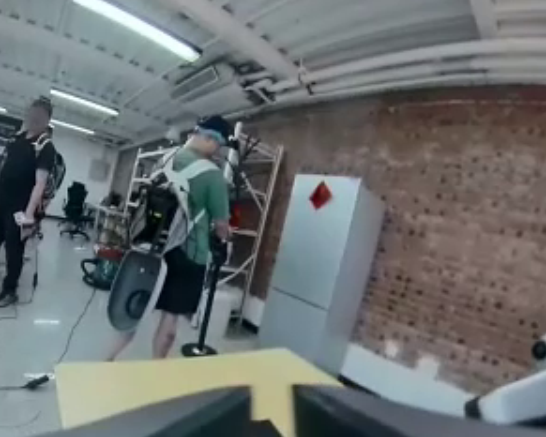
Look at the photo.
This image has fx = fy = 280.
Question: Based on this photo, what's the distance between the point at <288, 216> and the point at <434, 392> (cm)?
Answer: Around 162.0 centimetres

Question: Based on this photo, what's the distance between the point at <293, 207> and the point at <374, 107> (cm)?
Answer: Around 127.3 centimetres

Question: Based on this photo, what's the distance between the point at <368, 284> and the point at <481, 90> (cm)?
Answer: Around 173.5 centimetres

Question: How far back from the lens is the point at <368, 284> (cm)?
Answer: Around 211.8 centimetres

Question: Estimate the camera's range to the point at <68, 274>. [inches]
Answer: Around 113.9 inches

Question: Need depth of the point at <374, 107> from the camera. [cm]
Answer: Around 240.9 centimetres

